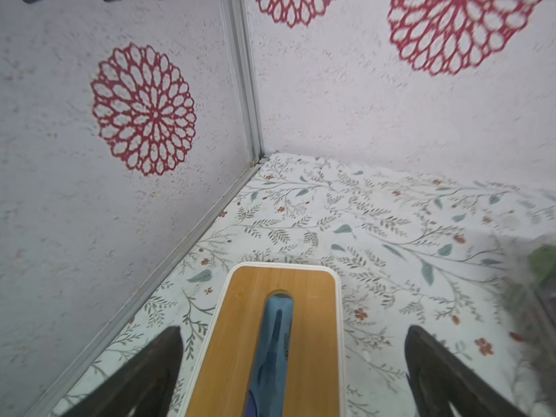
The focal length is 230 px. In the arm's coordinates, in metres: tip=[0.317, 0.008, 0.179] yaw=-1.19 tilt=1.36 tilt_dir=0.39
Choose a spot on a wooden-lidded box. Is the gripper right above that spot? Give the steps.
Wooden-lidded box: at (278, 336)
Spot straight below the gripper: (306, 412)
Offset right in the picture ≈ -0.024 m
Offset up in the picture ≈ 0.051 m
Picture right, in the arm's axes = (cos(yaw), sin(yaw)) = (cos(-1.19), sin(-1.19)) = (0.372, -0.928)
Picture up, in the arm's axes = (-sin(yaw), cos(yaw)) = (0.928, 0.372)
Move = offset right * picture right + offset up * picture up = -0.024 * (0.372, -0.928) + 0.051 * (0.928, 0.372) = (0.038, 0.041) m
New position = tip + move = (0.317, 0.008) + (0.038, 0.041) = (0.355, 0.049) m
Length of the move = sqrt(0.038^2 + 0.041^2) = 0.056 m
Lined up (within 0.02 m)? 0.056 >= 0.02, so no
